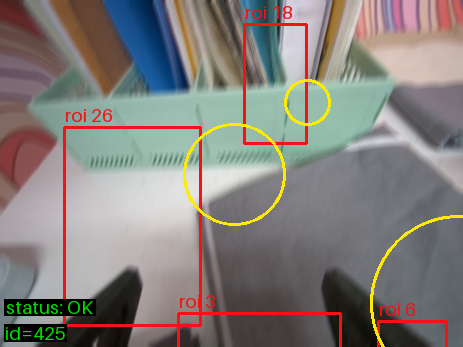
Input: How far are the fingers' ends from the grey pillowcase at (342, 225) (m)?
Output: I'd put it at 0.11 metres.
